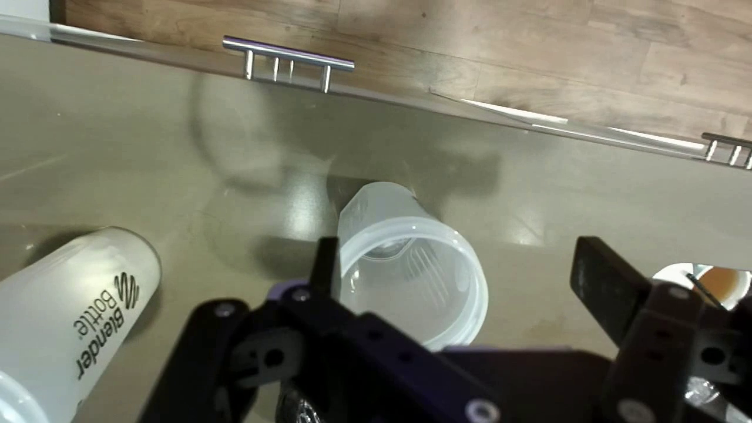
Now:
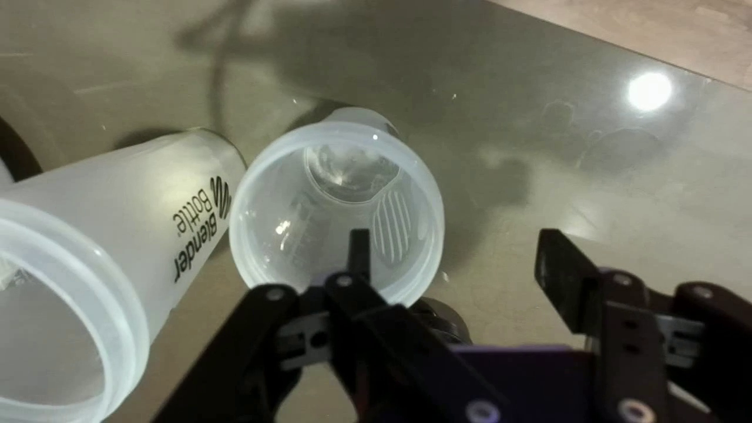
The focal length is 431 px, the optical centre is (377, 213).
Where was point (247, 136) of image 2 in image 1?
[152, 226]
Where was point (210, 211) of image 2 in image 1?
[114, 307]
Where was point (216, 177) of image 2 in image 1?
[121, 274]
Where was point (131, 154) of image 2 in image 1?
[36, 273]
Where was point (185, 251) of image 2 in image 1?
[88, 350]
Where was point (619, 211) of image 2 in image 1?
[485, 243]
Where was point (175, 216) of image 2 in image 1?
[76, 322]
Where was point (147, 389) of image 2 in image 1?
out of view
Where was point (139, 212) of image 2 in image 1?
[40, 328]
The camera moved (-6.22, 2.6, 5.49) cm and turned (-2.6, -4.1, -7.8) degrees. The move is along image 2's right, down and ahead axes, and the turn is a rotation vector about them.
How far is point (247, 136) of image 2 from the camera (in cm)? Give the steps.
Same point in image 1: (152, 226)
Lens distortion: small
Without the rotation = (152, 226) rotated by (2.6, 4.1, 7.8) degrees = (191, 179)
Parallax in x = 191 - 247 = -56 px
Pixels from centre = 191 - 377 = -186 px
Depth = (focal length × move right - pixels from centre × move ahead) / parallax = (431 × (-6.22) - (-186) × 5.49) / (-56) = (-2680.82 - (-1021.14)) / (-56) = -1659.68 / (-56) = 29.6 cm
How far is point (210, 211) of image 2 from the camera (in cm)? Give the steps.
Same point in image 1: (114, 307)
Lens distortion: small
Without the rotation = (114, 307) rotated by (2.6, 4.1, 7.8) degrees = (148, 251)
Parallax in x = 148 - 210 = -62 px
Pixels from centre = 148 - 377 = -229 px
Depth = (focal length × move right - pixels from centre × move ahead) / parallax = (431 × (-6.22) - (-229) × 5.49) / (-62) = (-2680.82 - (-1257.21)) / (-62) = -1423.61 / (-62) = 23.0 cm
